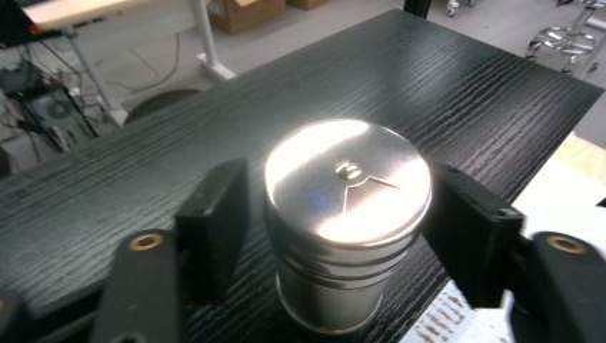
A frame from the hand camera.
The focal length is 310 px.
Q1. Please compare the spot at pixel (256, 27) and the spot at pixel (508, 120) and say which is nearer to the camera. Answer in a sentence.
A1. It looks like the spot at pixel (508, 120) is nearer.

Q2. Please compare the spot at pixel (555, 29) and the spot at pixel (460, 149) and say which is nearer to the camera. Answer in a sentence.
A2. It looks like the spot at pixel (460, 149) is nearer.

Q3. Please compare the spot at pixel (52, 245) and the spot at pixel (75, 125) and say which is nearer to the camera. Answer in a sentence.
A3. It looks like the spot at pixel (52, 245) is nearer.

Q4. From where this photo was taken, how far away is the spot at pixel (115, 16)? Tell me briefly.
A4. Close to 1.33 m.

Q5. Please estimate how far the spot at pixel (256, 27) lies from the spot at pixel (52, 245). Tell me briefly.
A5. Roughly 2.37 m in a straight line.

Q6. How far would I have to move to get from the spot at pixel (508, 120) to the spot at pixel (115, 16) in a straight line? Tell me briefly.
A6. Straight line: 1.60 m.

